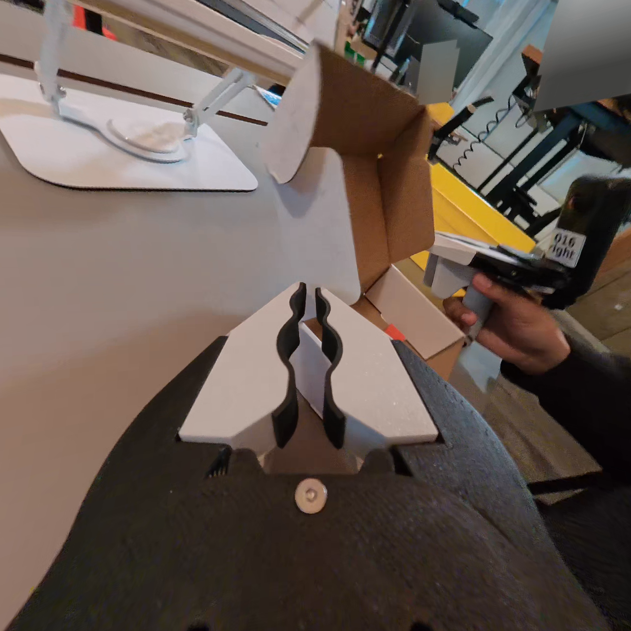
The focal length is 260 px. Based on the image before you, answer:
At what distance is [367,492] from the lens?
51 mm

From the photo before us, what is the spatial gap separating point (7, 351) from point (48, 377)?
0.080 feet

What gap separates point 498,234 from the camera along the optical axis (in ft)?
1.68

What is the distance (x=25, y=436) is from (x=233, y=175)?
32.4cm

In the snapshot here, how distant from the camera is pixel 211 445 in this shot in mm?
63

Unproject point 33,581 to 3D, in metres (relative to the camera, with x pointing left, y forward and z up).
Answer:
(0.109, 0.102, -0.103)

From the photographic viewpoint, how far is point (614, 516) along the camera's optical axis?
9.11 inches

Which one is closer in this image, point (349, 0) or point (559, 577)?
point (559, 577)

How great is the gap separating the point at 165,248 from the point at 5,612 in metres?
0.21

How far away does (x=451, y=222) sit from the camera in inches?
15.12

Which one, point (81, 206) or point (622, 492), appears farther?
point (622, 492)

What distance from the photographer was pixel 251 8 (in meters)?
0.20

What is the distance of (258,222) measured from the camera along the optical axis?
1.022ft

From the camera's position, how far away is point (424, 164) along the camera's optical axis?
0.22 metres

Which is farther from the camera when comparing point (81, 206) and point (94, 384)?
point (81, 206)

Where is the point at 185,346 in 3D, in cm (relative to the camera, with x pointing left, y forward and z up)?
(9.1, 18.4, -2.2)

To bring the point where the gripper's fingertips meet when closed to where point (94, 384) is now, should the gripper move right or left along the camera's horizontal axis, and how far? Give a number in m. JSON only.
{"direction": "left", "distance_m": 0.124}

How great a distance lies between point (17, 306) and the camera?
153 mm

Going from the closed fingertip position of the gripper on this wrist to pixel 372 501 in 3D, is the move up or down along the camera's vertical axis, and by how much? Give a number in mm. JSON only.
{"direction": "down", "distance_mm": 49}

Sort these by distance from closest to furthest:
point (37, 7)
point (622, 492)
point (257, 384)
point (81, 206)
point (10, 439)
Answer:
point (257, 384) < point (10, 439) < point (81, 206) < point (622, 492) < point (37, 7)

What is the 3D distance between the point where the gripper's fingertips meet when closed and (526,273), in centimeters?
20.3

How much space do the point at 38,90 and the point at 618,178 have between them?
0.54m

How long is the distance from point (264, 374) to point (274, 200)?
328 mm

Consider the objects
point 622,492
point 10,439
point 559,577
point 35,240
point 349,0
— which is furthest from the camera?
point 349,0

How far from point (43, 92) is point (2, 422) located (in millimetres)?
294

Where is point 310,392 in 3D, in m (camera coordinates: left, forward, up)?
(0.004, 0.194, -0.057)

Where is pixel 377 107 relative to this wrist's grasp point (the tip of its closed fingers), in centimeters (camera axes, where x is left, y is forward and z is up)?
(-3.6, 0.2, 10.7)
